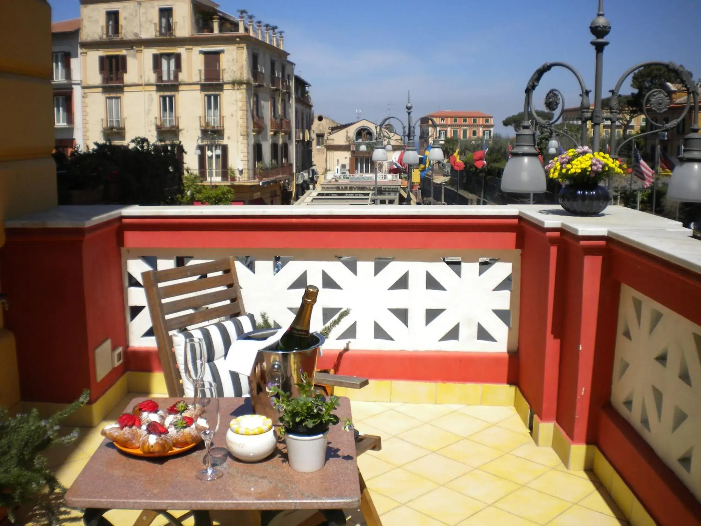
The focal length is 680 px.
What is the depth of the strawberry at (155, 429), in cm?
208.8
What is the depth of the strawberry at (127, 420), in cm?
211.9
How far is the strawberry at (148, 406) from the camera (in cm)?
219.9
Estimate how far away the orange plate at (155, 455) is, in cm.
208.2
